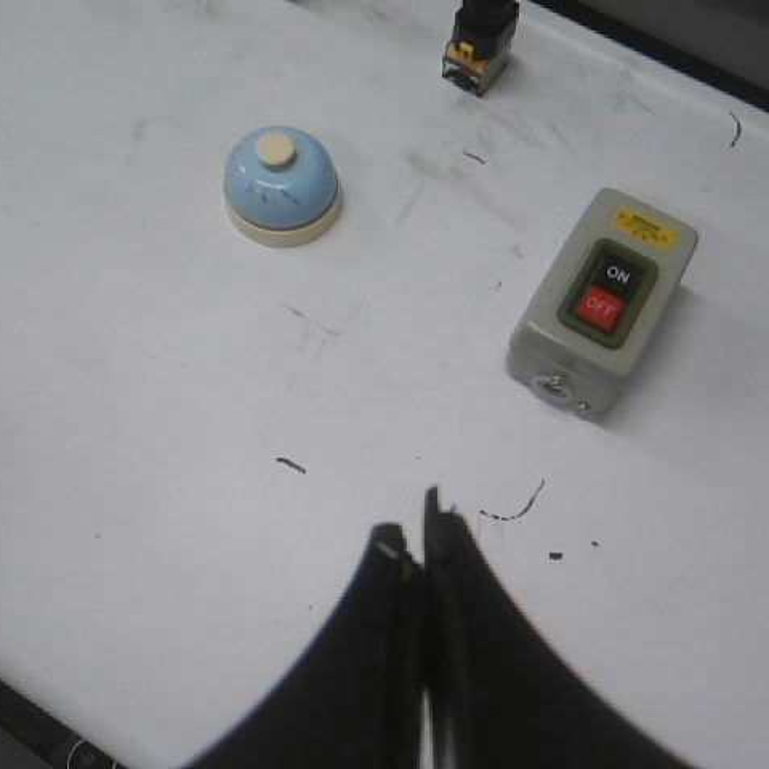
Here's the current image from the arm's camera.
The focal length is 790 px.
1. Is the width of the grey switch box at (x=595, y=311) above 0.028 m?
yes
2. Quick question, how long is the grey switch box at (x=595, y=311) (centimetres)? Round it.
11 cm
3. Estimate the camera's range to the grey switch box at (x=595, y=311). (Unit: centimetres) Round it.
36 cm
